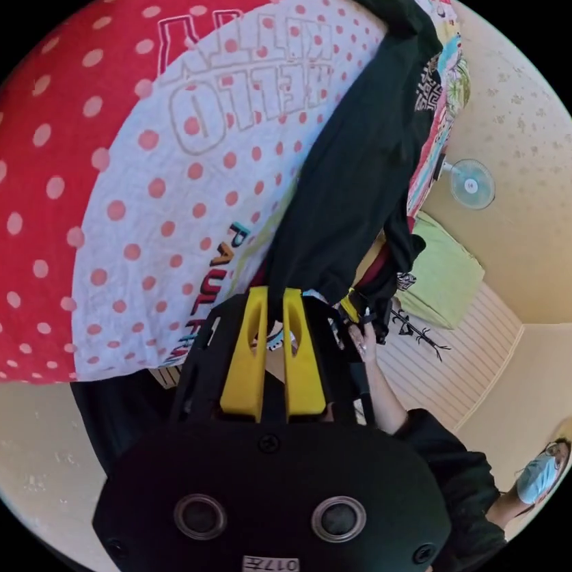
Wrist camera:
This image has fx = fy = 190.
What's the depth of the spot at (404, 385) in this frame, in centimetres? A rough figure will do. 175 cm
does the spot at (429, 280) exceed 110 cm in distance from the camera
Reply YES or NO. YES
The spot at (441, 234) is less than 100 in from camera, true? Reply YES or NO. YES
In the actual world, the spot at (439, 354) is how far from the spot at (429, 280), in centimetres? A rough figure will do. 83 cm
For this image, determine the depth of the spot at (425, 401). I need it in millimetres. 1627 mm
